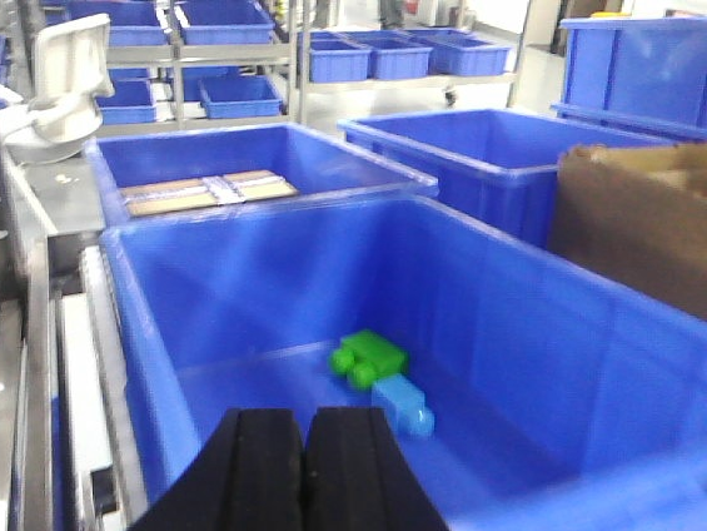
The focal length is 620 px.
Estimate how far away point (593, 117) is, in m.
1.167
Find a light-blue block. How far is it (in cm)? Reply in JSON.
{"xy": [402, 401], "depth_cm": 53.0}
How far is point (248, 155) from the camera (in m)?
1.036
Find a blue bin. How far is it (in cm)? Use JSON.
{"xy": [322, 165], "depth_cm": 93.4}
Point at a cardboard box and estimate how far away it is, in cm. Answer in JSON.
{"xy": [630, 213], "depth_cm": 62.5}
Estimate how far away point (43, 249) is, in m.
0.827
